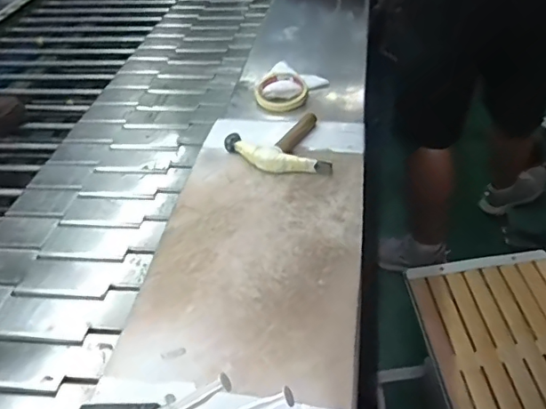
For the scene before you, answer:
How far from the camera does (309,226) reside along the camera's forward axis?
2.092ft

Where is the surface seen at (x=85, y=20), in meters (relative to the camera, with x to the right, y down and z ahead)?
(-0.504, -0.501, 1.431)

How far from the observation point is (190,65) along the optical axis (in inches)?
45.55

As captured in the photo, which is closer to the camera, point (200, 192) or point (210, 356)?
point (210, 356)

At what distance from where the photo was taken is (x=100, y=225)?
77.7cm

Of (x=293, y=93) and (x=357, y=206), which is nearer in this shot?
(x=357, y=206)

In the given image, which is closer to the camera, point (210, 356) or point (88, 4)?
point (210, 356)

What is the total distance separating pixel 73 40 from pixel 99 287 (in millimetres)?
896

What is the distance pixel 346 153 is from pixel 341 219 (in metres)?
0.14

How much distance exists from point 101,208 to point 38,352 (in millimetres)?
245

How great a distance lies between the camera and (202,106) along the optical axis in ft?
3.31

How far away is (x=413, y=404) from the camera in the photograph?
3.623 ft

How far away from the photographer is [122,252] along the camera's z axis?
28.87 inches

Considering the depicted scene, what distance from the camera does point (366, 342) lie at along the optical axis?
1331mm

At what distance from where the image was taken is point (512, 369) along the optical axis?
74.5 centimetres

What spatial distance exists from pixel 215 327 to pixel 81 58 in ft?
3.19

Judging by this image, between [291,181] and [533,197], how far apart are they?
127.9 cm

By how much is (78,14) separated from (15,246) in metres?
0.94

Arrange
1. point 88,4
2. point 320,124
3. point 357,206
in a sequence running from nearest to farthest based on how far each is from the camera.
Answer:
point 357,206 < point 320,124 < point 88,4

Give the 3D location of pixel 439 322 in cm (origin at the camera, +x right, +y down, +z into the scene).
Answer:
(28.4, 20.0, 82.5)

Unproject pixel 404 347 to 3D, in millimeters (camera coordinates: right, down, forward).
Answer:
(364, 395, 1353)

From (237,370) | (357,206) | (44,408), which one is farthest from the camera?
(357,206)

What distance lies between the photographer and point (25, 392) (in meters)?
0.59
